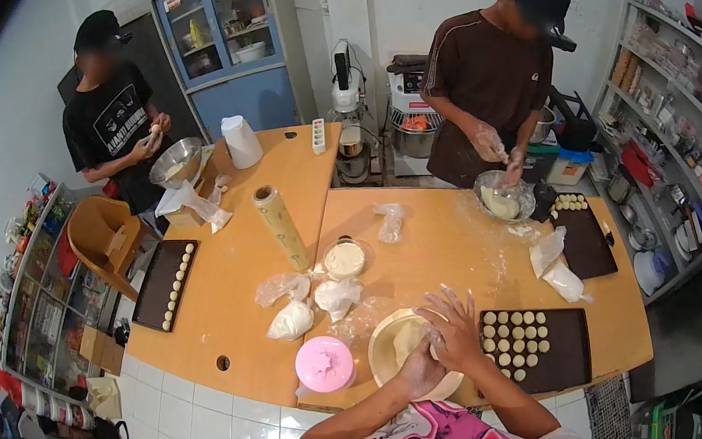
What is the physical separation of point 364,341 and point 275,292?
0.284 m

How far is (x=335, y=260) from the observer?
2.547 feet

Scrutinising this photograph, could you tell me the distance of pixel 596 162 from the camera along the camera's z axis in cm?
146.0

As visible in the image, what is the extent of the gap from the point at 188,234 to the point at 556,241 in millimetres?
1275

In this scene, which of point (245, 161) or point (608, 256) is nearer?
point (608, 256)

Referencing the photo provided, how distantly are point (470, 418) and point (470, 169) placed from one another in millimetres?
779

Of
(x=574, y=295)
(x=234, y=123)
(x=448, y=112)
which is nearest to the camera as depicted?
(x=574, y=295)

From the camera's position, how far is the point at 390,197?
3.028ft

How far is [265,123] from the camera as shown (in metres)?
1.846

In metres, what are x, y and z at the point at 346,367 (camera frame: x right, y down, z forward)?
(-0.013, 0.291, 0.484)

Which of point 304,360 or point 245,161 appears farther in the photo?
point 245,161

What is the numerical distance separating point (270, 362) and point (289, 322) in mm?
130

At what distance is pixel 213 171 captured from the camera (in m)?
1.109

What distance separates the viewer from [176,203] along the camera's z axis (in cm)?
85.7

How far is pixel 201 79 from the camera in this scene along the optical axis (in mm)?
1581

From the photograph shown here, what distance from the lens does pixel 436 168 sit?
953mm

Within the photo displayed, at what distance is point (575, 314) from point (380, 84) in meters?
1.923

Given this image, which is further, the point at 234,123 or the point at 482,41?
the point at 234,123

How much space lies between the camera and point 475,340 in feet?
1.220

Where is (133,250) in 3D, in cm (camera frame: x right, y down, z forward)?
(-161.1, 19.8, 152.6)

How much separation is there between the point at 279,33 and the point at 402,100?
88.5cm

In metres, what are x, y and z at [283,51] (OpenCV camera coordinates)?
(-0.445, -1.061, 1.459)

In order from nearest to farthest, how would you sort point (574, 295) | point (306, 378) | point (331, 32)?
point (306, 378), point (574, 295), point (331, 32)
